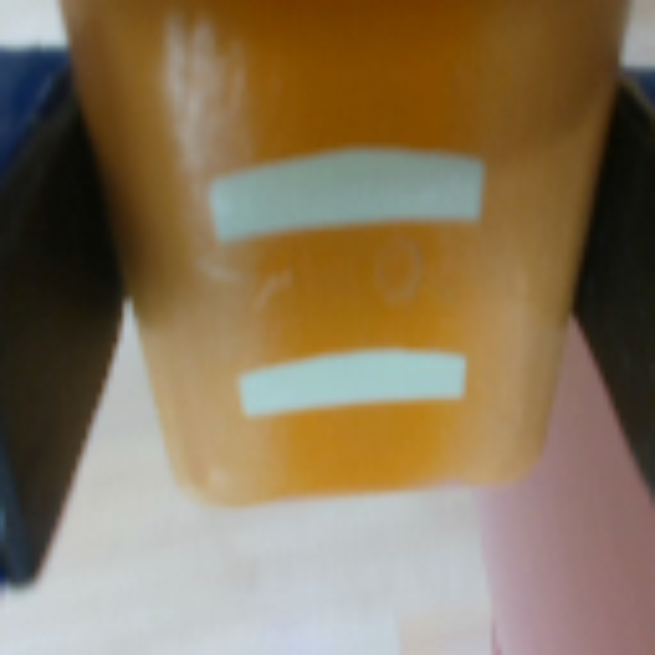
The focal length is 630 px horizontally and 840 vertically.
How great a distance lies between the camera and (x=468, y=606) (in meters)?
0.25

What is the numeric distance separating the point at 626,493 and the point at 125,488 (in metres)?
0.14

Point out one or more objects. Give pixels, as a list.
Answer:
- toast (345, 258)

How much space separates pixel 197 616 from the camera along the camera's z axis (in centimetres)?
24.4

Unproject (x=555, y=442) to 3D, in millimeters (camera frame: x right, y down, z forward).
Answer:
(51, 19, 142)

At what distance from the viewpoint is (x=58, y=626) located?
0.791 feet

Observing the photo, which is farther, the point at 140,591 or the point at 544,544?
the point at 140,591

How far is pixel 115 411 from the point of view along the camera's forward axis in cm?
18.1

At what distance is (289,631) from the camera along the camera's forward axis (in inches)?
9.99

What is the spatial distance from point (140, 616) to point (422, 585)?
0.11 metres

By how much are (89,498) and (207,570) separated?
4.9 cm

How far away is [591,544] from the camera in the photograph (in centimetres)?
13.2

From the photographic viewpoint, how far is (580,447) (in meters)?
0.14

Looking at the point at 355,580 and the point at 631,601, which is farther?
the point at 355,580

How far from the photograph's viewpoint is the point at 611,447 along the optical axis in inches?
5.20

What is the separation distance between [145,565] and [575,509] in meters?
0.15

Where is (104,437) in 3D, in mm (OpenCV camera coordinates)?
(-66, 25, 187)
